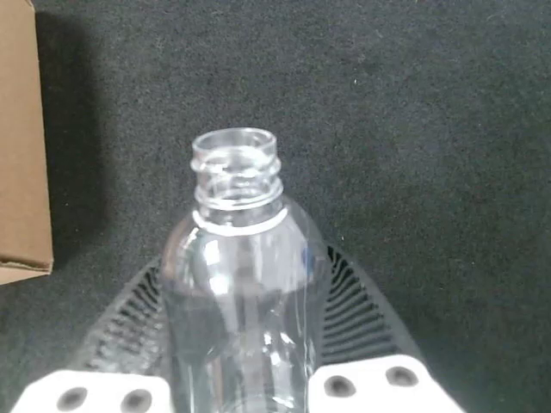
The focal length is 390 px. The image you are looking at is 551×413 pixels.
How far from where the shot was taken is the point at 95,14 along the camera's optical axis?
0.210m

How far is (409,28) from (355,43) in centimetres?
2.8

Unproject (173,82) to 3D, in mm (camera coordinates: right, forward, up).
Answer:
(-48, 196, 60)

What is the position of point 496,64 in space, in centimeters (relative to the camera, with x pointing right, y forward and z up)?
(10.7, 18.5, 6.5)

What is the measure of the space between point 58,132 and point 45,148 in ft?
0.033

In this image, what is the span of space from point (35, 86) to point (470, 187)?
0.675 ft

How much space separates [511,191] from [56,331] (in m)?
0.206

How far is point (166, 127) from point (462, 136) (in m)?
0.138

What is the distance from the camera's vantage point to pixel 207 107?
0.191 meters

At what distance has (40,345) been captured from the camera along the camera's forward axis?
169mm

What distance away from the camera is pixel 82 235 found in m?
0.180

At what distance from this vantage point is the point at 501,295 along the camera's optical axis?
0.524 feet

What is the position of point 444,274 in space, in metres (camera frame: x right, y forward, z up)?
(0.073, 0.164, -0.030)

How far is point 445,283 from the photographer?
0.163 metres

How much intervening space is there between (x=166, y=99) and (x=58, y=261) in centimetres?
9.1

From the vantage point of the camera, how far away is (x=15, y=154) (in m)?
0.163

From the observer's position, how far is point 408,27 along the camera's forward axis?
0.194m

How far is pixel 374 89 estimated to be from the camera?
187 mm
